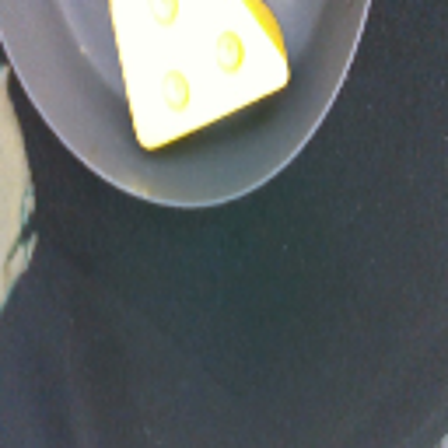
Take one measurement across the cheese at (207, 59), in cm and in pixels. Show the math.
Physical span ≈ 5.3 cm
Edge pixels: (123, 77), (281, 45)
Span in the image = √((281 - 123)² + (77 - 45)²) = 161 px
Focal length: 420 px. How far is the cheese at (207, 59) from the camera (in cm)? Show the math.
Distance from the camera = focal length × physical span / span in the image = 420 × 5.3 / 161 = 13.8 cm
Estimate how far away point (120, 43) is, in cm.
13.9
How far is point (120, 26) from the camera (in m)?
0.14
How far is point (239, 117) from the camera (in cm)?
16.0
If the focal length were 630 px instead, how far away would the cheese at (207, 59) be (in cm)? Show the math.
Distance from the camera = focal length × physical span / span in the image = 630 × 5.3 / 161 = 20.7 cm
